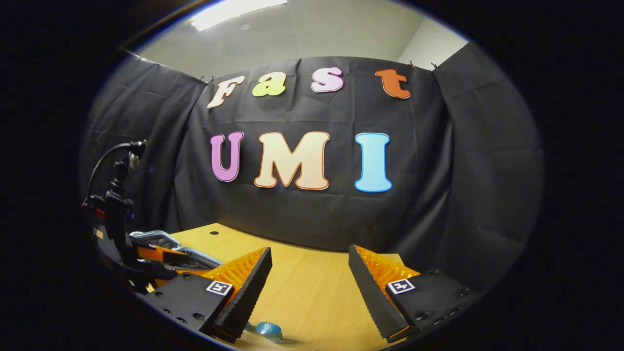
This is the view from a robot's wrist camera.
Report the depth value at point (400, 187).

Maybe 65.2 cm.

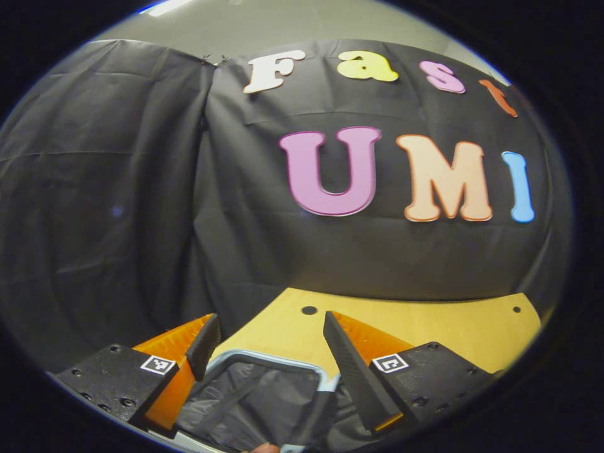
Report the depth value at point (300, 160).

Maybe 61.6 cm.

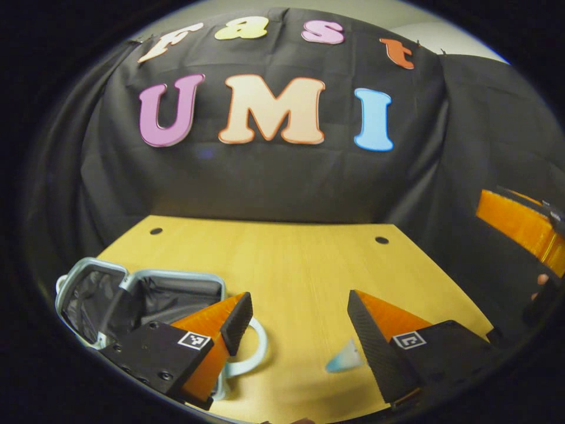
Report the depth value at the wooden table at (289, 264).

Maybe 47.5 cm.

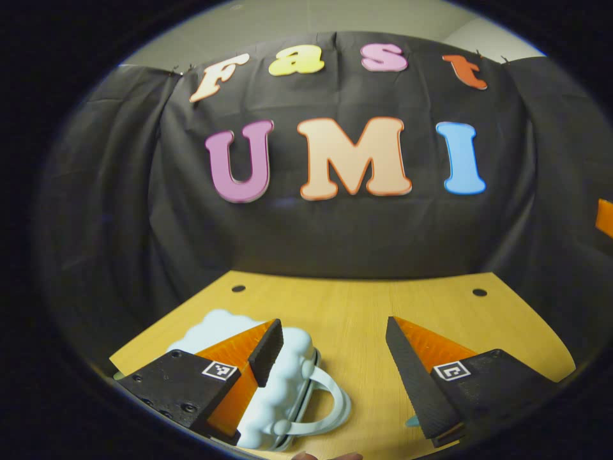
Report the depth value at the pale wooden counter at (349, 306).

Maybe 52.6 cm.

